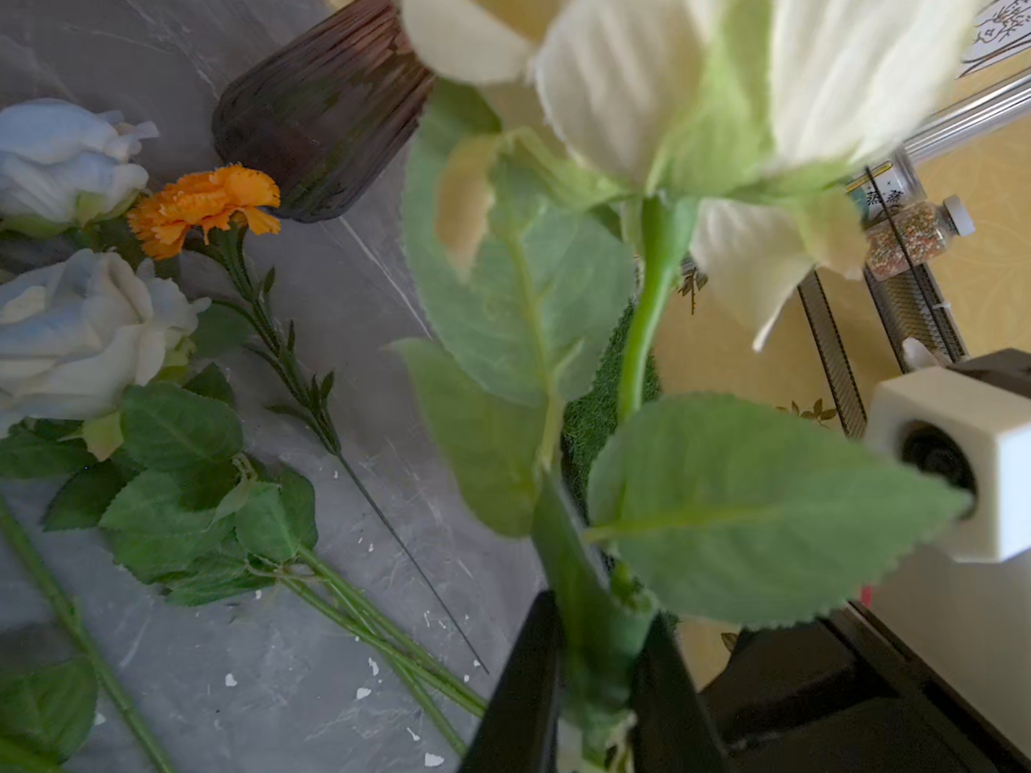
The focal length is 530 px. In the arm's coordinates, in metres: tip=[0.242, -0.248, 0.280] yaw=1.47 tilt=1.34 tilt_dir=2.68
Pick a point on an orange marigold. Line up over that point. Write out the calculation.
Orange marigold: at (200, 206)
Going straight down, the gripper lands at: (64, 703)
Error right in the image ~ -0.052 m (measured parallel to the ground, though from here the point appears right of the landing spot)
Error up in the image ~ 0.207 m
Image right, in the arm's axes = (cos(yaw), sin(yaw)) = (cos(1.47), sin(1.47)) = (0.101, 0.995)
Image up, in the arm's axes = (-sin(yaw), cos(yaw)) = (-0.995, 0.101)
Move = error right * image right + error up * image up = -0.052 * (0.101, 0.995) + 0.207 * (-0.995, 0.101) = (-0.211, -0.031) m
Target = tip + move = (0.242, -0.248) + (-0.211, -0.031) = (0.031, -0.279) m
Length of the move = sqrt((-0.211)**2 + (-0.031)**2) = 0.213 m
Lined up to begin with (within 0.02 m)? 0.213 >= 0.02, so no
